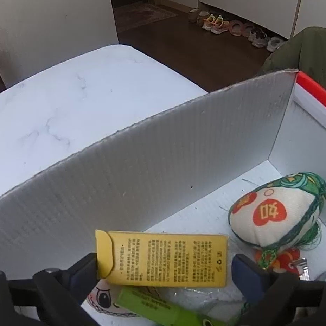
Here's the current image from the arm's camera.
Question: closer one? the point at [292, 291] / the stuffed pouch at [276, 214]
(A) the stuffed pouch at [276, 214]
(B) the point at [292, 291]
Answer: B

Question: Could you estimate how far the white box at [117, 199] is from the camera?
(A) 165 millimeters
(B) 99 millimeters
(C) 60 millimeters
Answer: A

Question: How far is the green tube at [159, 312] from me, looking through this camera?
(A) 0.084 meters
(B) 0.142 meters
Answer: B

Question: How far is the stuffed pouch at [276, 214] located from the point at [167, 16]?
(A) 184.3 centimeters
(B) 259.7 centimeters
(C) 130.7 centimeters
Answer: B

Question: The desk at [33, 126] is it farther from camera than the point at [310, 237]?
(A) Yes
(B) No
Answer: A

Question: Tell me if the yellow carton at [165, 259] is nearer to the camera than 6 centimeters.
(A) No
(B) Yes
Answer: A

